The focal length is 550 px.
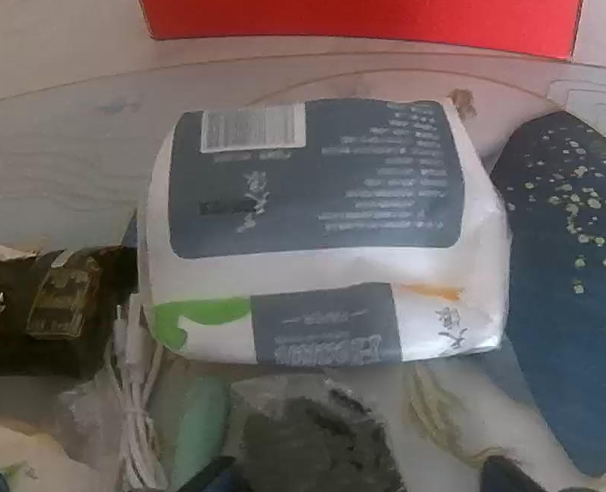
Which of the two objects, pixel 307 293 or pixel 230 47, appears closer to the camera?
pixel 307 293

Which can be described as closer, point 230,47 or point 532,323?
point 532,323

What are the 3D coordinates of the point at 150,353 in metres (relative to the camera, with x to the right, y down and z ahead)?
(-0.053, 0.035, 0.185)

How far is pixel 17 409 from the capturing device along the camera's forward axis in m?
0.188

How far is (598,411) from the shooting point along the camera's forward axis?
159 millimetres

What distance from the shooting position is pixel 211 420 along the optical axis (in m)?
0.162

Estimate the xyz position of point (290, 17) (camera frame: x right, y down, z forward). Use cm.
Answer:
(-1.1, -14.6, 33.6)

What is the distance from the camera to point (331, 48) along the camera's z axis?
1.082 feet

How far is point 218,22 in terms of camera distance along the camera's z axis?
13.90 inches

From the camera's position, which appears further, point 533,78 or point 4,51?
point 4,51

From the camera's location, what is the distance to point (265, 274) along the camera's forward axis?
0.568 ft

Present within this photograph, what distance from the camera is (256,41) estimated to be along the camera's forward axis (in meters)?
0.351

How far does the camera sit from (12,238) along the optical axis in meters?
0.259

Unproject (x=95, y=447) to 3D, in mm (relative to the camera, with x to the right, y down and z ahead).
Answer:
(-66, 60, 158)

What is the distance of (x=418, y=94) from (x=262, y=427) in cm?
20.8

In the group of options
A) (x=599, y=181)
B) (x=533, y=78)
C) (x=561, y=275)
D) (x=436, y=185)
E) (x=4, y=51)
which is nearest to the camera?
(x=436, y=185)

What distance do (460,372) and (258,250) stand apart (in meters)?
0.077

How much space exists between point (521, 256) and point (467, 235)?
4.5 cm

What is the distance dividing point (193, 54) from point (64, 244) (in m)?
0.166

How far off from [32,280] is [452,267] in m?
0.146

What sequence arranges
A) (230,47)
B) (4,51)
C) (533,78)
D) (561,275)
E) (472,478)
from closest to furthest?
(472,478), (561,275), (533,78), (230,47), (4,51)

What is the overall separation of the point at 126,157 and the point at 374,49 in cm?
15.7

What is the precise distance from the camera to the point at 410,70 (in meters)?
0.303
